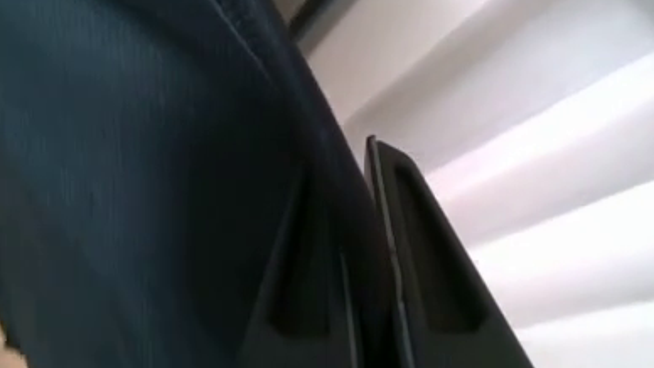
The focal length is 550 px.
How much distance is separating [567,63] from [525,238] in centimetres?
29.4

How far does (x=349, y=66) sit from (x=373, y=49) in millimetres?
50

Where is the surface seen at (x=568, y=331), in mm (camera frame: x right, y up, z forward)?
(377, -230, 854)

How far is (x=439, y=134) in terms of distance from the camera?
715 millimetres

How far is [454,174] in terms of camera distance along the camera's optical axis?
745mm

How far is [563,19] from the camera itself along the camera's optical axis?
1.708ft

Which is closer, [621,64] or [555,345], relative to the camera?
[621,64]

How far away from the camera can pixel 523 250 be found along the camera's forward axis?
0.78 meters

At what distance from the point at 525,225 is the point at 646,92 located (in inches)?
10.58

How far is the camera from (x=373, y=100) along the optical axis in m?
0.75

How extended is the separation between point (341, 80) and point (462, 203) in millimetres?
244

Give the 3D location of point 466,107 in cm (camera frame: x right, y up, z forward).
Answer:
(16.7, 9.2, 66.1)

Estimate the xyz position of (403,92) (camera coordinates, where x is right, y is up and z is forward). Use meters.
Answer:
(0.099, 0.118, 0.709)

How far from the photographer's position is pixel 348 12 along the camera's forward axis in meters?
0.65

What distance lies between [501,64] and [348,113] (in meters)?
0.25

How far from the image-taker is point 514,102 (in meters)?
0.61

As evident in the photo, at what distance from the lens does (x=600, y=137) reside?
22.71 inches

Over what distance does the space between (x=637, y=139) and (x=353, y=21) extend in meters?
0.34

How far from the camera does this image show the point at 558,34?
1.745 ft
